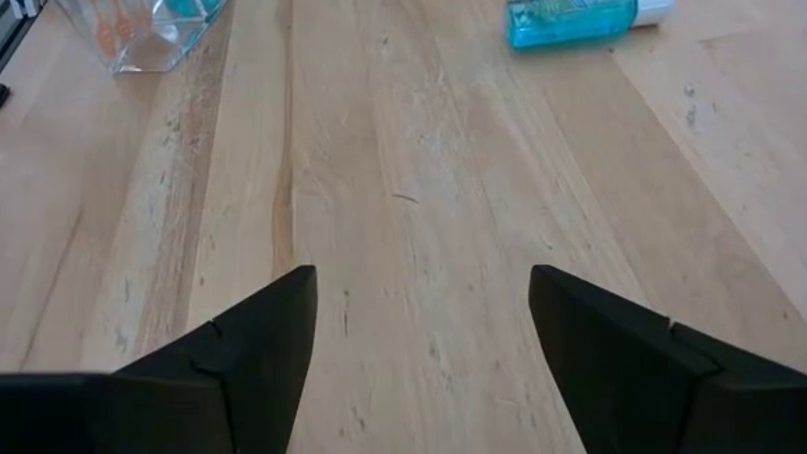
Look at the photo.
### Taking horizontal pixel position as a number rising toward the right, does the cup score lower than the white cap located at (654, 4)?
yes

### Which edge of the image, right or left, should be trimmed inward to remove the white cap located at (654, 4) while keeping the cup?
right

